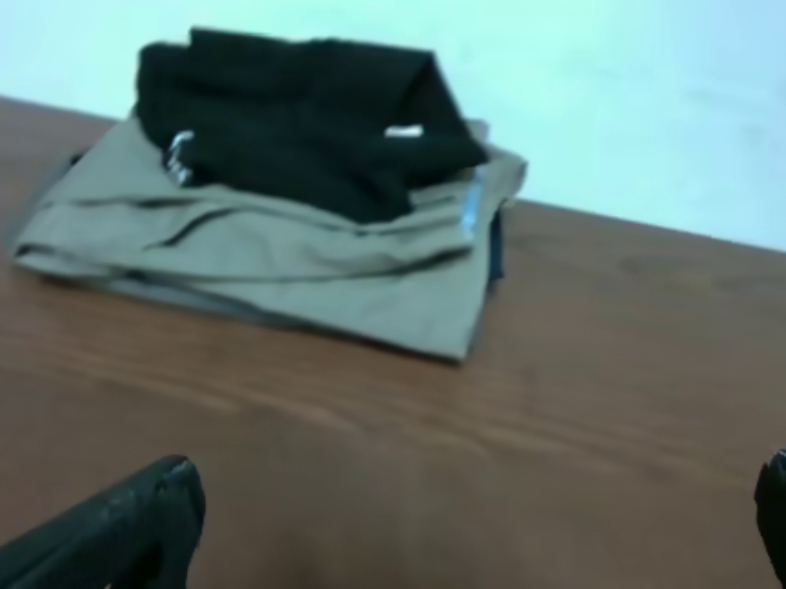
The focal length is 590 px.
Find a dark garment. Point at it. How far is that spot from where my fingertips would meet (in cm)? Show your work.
Where the fingertips would meet: pixel (476, 484), depth ≈ 9.5 cm
Dark garment: pixel (286, 108), depth ≈ 44.2 cm
Forward = object depth - fingertip depth = 44.2 - 9.5 = 34.7 cm
Right of the fingertips ≈ -14.6 cm
Down from the fingertips ≈ -16.0 cm
Straight-line distance = √(forward² + right² + down²) = √(34.7² + (-14.6)² + (-16.0)²) = 40.9 cm
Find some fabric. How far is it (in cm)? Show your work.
Position in the image: (382, 280)
Edges: (71, 170), (490, 255)
Size in pixels = √((490 - 71)² + (255 - 170)²) = 428 px
Real size ≈ 25.8 cm
Depth = focal length × real size / size in pixels = 590 × 25.8 / 428 = 35.6 cm
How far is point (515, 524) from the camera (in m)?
0.29
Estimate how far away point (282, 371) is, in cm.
34.2
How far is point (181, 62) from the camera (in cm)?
42.5
